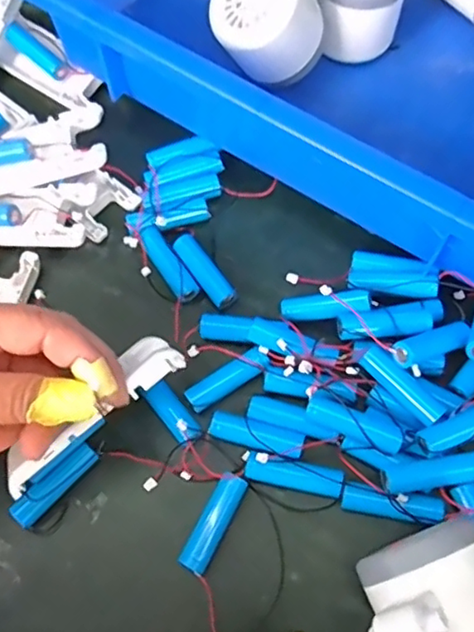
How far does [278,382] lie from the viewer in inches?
12.75

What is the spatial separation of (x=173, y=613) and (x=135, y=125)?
31.8 cm

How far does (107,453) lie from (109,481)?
15 millimetres

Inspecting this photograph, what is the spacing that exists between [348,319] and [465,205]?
0.084 m

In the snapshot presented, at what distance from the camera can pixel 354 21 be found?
1.240 ft

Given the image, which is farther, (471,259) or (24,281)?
(24,281)

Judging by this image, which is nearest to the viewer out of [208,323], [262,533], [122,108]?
[262,533]

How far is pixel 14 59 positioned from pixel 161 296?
21.7cm

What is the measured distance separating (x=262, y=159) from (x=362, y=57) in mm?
99

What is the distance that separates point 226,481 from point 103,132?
0.831ft

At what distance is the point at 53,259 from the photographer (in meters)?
0.372

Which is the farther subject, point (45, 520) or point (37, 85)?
point (37, 85)

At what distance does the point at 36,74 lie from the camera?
43.8 cm

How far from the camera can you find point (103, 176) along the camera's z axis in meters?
0.389

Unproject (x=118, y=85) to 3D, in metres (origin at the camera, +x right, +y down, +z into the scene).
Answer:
(-0.073, -0.143, 0.379)

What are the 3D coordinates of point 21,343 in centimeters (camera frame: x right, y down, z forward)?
(-9.4, 1.2, 26.1)

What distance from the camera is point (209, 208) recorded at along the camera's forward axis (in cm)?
37.7

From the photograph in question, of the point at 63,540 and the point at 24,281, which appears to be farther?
the point at 24,281

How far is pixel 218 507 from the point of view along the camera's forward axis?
0.975ft

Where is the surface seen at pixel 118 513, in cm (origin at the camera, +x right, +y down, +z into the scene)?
(-6.3, 10.5, 31.0)

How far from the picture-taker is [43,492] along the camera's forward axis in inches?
11.98

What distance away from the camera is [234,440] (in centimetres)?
31.3

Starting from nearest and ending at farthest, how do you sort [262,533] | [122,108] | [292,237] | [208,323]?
[262,533]
[208,323]
[292,237]
[122,108]
